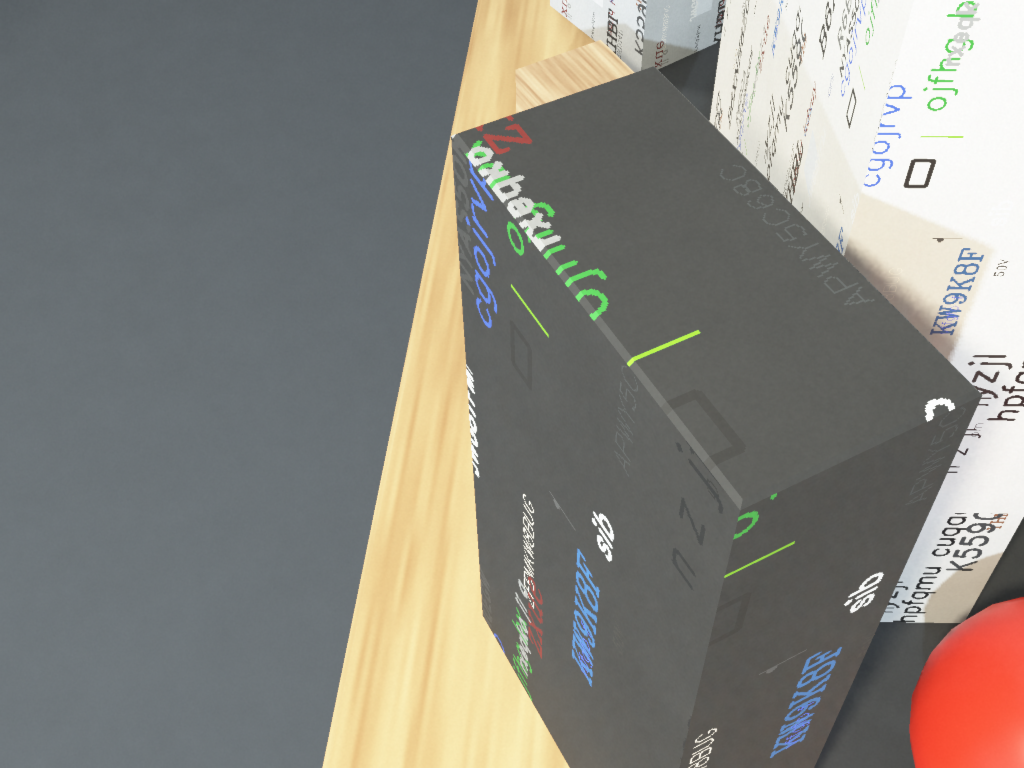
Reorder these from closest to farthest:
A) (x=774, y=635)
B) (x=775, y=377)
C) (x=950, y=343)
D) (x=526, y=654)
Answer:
1. (x=775, y=377)
2. (x=774, y=635)
3. (x=950, y=343)
4. (x=526, y=654)

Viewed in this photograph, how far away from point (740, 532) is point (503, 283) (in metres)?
0.06

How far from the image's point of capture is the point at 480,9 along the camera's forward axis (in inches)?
19.22

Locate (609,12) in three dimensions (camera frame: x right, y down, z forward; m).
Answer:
(0.036, -0.138, 0.454)

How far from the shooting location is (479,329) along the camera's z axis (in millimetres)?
220

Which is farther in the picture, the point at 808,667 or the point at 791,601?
the point at 808,667

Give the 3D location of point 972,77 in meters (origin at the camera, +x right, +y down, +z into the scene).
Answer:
(0.069, -0.046, 0.183)

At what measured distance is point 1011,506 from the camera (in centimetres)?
27.0

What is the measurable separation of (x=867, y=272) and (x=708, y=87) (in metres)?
0.26

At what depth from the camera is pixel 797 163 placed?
0.829 ft

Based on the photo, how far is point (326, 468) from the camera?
4.737 ft

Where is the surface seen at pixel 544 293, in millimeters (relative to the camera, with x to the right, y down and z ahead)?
(5, -14, 182)

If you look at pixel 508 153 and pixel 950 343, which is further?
pixel 950 343

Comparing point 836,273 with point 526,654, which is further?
point 526,654

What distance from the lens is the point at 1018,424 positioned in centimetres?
24.7

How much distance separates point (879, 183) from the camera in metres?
0.20

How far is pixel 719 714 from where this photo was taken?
20.0 cm

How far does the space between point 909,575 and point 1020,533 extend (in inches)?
2.15

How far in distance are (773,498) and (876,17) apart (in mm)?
87

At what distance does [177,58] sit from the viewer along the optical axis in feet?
6.44

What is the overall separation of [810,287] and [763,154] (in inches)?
5.14

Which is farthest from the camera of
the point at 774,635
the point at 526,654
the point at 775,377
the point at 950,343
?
the point at 526,654
